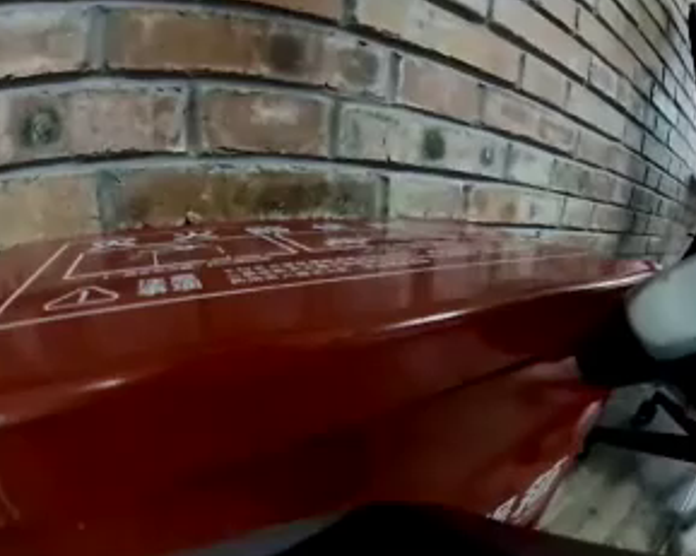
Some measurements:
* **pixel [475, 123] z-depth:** 40.2 cm
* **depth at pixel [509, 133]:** 43.4 cm
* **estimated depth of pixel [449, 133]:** 38.7 cm
